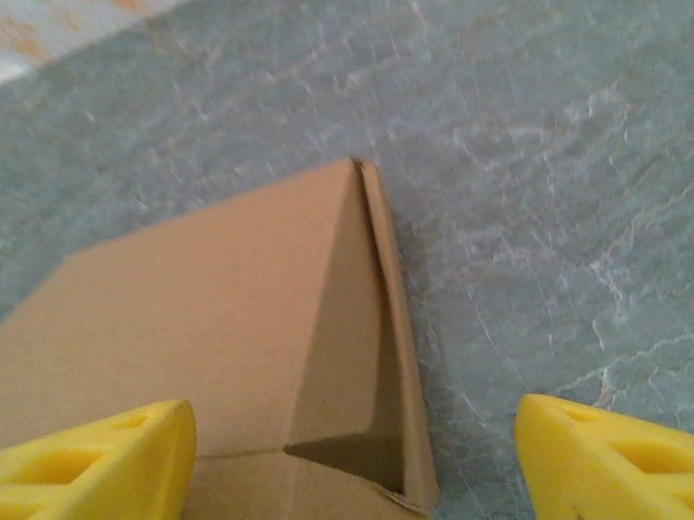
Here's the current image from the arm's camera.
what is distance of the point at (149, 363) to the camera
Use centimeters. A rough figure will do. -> The camera is 14 cm from the point at (149, 363).
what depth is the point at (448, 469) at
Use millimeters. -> Its depth is about 176 mm.
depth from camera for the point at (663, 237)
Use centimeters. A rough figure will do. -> Its depth is about 17 cm.
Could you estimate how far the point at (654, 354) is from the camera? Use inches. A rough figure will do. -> It's roughly 6 in from the lens.
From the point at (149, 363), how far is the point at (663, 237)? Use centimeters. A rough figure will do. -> Somewhere around 21 cm.
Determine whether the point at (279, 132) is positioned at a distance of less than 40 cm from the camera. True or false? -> True
